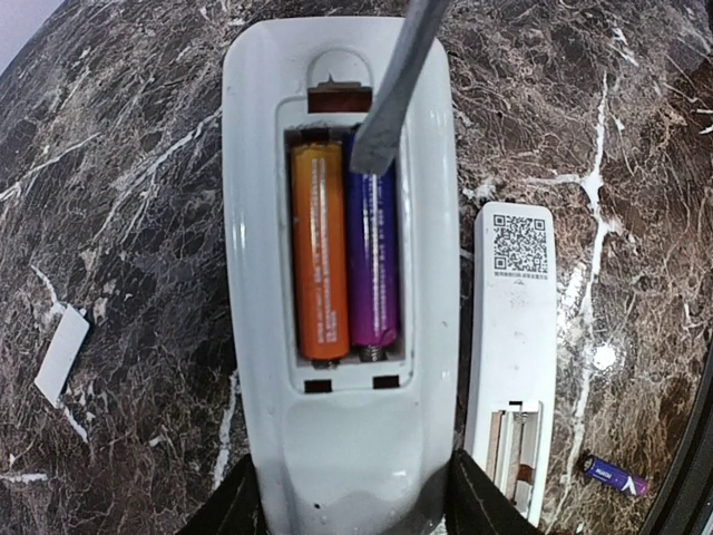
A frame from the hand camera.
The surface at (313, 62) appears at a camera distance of 7cm.
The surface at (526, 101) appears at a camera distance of 20cm.
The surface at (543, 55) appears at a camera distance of 21cm.
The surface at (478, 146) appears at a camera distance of 19cm.
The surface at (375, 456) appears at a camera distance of 8cm.
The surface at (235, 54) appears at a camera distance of 7cm.
